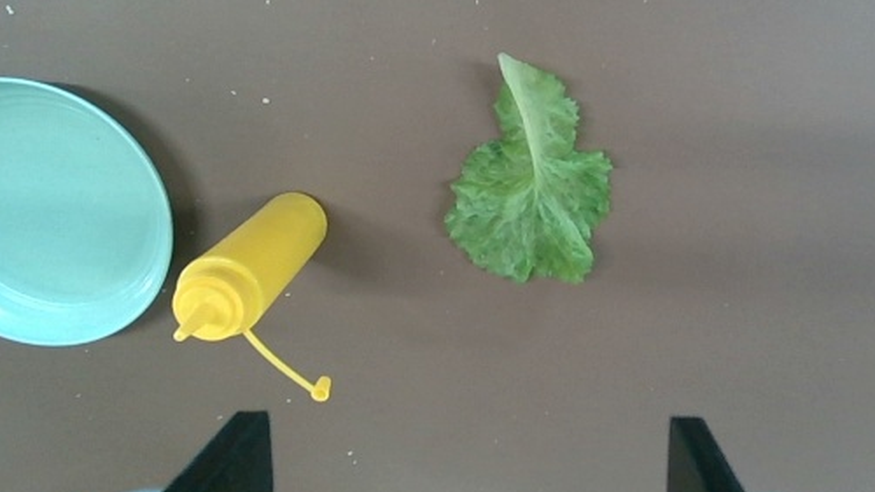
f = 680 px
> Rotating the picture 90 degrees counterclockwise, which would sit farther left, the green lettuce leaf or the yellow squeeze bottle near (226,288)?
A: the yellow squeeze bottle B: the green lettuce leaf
B
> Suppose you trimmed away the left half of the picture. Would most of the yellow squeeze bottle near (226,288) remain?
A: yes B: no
B
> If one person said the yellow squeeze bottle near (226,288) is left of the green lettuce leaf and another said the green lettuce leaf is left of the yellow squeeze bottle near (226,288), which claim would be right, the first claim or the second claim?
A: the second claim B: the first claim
B
